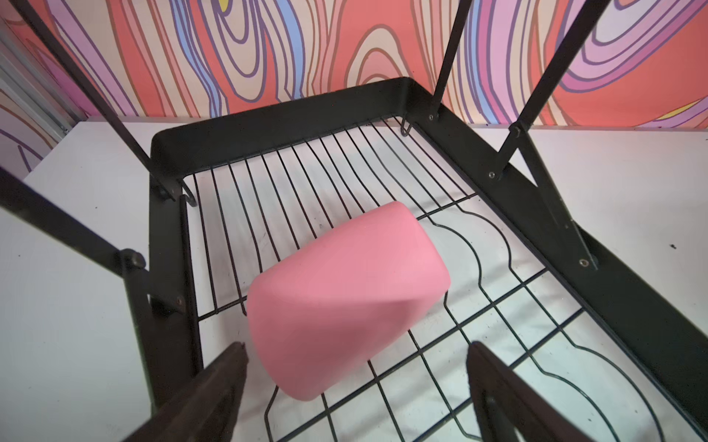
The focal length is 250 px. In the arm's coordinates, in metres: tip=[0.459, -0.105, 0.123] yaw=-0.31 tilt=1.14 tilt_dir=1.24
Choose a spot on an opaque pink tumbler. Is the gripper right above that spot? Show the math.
Opaque pink tumbler: pixel (343, 297)
Spot straight below the gripper: (346, 390)
Error right in the picture ≈ -0.004 m
Error up in the picture ≈ 0.030 m
Picture right, in the arm's axes = (cos(yaw), sin(yaw)) = (cos(-0.31), sin(-0.31)) = (0.952, -0.305)
Picture up, in the arm's axes = (-sin(yaw), cos(yaw)) = (0.305, 0.952)
Move = error right × picture right + error up × picture up = -0.004 × (0.952, -0.305) + 0.030 × (0.305, 0.952) = (0.005, 0.030) m
Target = tip + move = (0.459, -0.105) + (0.005, 0.030) = (0.464, -0.075) m
Distance to move = √(0.005² + 0.030²) = 0.030 m
Lined up (within 0.02 m)? 0.030 ≥ 0.02, so no
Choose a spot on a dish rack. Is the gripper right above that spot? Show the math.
Dish rack: pixel (276, 172)
Spot straight below the gripper: (346, 390)
Error right in the picture ≈ -0.078 m
Error up in the picture ≈ 0.186 m
Picture right, in the arm's axes = (cos(yaw), sin(yaw)) = (cos(-0.31), sin(-0.31)) = (0.952, -0.305)
Picture up, in the arm's axes = (-sin(yaw), cos(yaw)) = (0.305, 0.952)
Move = error right × picture right + error up × picture up = -0.078 × (0.952, -0.305) + 0.186 × (0.305, 0.952) = (-0.018, 0.201) m
Target = tip + move = (0.459, -0.105) + (-0.018, 0.201) = (0.441, 0.096) m
Distance to move = √((-0.018)² + 0.201²) = 0.202 m
Lined up (within 0.02 m)? 0.202 ≥ 0.02, so no
